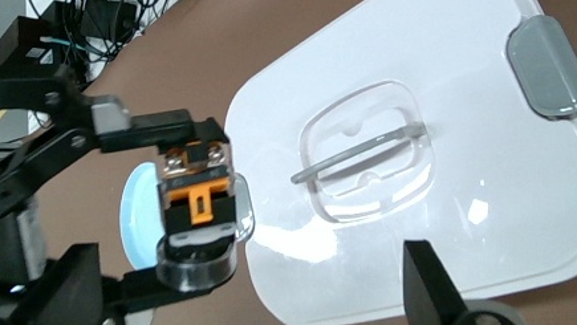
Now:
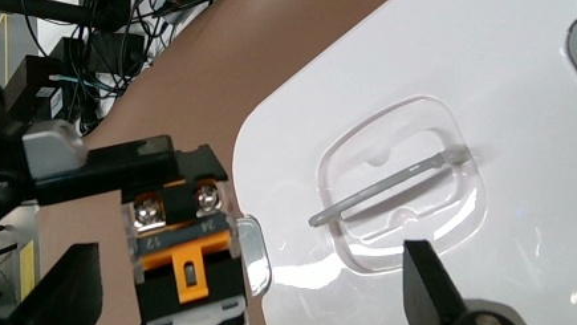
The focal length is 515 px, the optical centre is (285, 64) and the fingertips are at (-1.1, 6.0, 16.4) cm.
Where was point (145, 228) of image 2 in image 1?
[172, 172]
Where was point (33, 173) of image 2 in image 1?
[97, 130]
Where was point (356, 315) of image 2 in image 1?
[324, 256]
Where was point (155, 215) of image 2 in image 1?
[180, 164]
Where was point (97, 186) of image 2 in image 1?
[140, 142]
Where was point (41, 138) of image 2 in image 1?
[104, 107]
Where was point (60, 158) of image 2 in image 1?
[115, 121]
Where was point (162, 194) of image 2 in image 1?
[185, 150]
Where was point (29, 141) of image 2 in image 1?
[96, 109]
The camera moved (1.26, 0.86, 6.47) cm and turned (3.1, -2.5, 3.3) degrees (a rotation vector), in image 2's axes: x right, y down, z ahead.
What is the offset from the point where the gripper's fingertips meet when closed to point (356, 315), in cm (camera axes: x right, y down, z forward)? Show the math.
In image 1: (324, 256)
Lens distortion: small
Corrected for the turn = (324, 256) rotated by (-3.1, 2.5, -3.3) degrees = (360, 286)
Shift in y = 286 − 315 = -29 px
Pixels from centre = 286 − 64 = 222 px
Depth = (focal length × move down − pixels from centre × move ahead) ÷ shift = (515 × 0.86 − 222 × 6.47) ÷ (-29) = (442.9 − 1436.34) ÷ (-29) = -993.44 ÷ (-29) = 34.3 cm
Right of the camera = (x − centre x) × depth ÷ focal length = (356 − 285) × 34.3 ÷ 515 = 4.7 cm
Down from the camera = (y − centre y) × depth ÷ focal length = (315 − 64) × 34.3 ÷ 515 = 16.7 cm
Offset = (right, down, depth) − fingertips = (4.7, 16.7, 34.3) − (-1.1, 6.0, 16.4) = (5.8, 10.7, 17.9) cm
Between the fingers? no
